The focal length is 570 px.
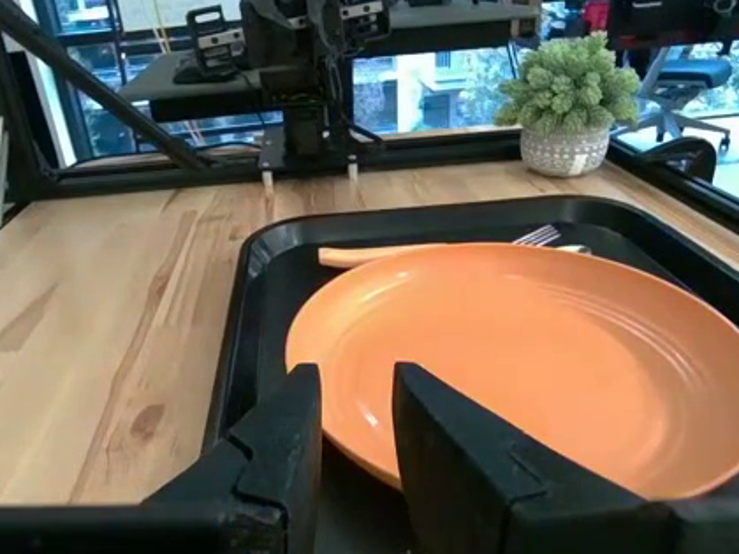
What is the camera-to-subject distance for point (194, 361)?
0.386m

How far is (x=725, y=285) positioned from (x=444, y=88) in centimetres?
293.1

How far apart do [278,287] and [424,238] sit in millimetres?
154

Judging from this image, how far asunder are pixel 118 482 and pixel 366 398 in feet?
0.480

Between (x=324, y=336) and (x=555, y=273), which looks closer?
(x=324, y=336)

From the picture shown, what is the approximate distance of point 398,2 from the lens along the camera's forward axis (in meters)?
1.275

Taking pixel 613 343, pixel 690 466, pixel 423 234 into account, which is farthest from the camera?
pixel 423 234

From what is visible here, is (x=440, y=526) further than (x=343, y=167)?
No

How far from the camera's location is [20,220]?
25.35 inches

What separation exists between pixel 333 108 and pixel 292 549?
68.6 centimetres

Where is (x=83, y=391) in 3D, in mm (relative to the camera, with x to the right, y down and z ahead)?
(-189, 75, 357)

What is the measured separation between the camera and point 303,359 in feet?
1.118

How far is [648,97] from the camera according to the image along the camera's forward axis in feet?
11.933

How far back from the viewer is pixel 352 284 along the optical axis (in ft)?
1.344

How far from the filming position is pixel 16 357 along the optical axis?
390mm

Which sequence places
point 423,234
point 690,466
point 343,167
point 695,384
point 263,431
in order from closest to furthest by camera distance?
1. point 263,431
2. point 690,466
3. point 695,384
4. point 423,234
5. point 343,167

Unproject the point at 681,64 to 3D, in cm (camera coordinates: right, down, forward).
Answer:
(180.5, -124.1, 355.2)

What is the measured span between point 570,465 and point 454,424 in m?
0.016

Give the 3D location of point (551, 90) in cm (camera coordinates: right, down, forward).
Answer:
(19.1, -19.8, 63.4)

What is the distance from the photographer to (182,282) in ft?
1.616

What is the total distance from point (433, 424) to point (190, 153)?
70.5 centimetres

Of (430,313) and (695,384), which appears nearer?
(695,384)

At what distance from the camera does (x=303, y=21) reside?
20.79 inches
